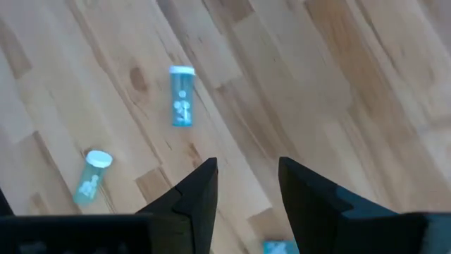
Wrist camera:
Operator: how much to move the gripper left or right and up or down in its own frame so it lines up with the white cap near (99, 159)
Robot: It's 161 millimetres to the left and 70 millimetres down in the gripper's frame.
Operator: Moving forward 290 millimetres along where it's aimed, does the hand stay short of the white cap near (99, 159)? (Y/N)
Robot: N
